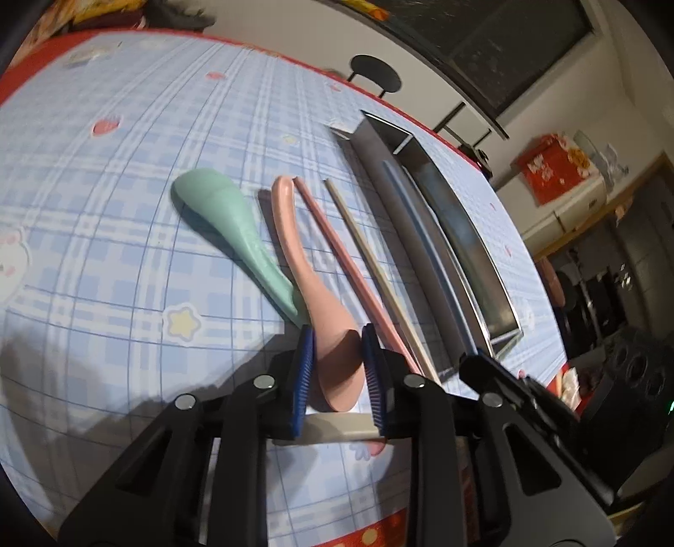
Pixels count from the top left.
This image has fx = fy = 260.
Measured from the camera, the spot at pixel x=489, y=123 sits behind the spot at pixel x=317, y=120 by 103.3 cm.
The spot at pixel x=248, y=456 lies at a distance from the spot at pixel x=489, y=123 of about 192.1 cm.
From the lens, the spot at pixel x=236, y=359 is about 11.3 cm away.
